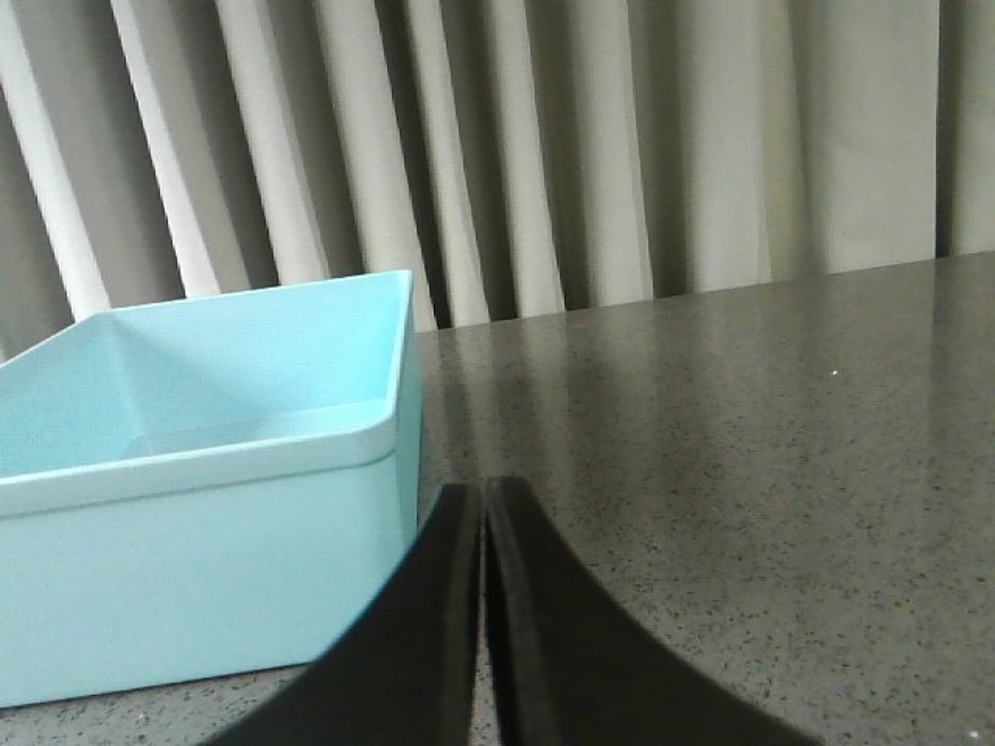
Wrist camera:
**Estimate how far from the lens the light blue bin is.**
27.9 cm

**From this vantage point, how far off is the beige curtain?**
75.1 cm

